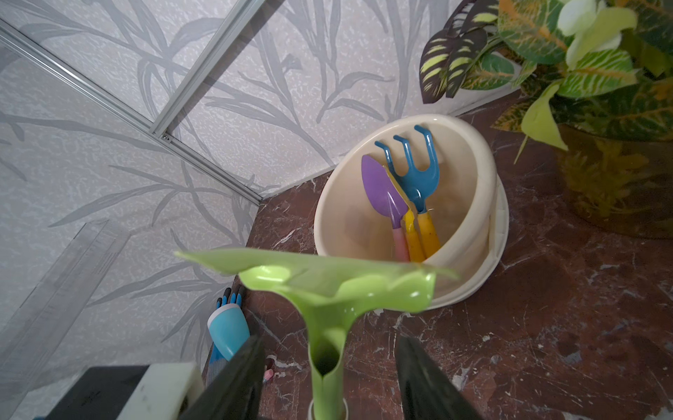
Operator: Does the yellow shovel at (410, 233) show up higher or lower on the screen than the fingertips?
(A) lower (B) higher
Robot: B
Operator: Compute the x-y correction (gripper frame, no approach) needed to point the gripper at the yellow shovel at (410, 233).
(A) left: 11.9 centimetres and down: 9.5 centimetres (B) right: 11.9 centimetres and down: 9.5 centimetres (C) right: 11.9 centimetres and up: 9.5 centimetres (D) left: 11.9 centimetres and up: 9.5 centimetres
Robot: B
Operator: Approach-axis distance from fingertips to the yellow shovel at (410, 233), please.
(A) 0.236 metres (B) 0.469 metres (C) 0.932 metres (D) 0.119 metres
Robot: A
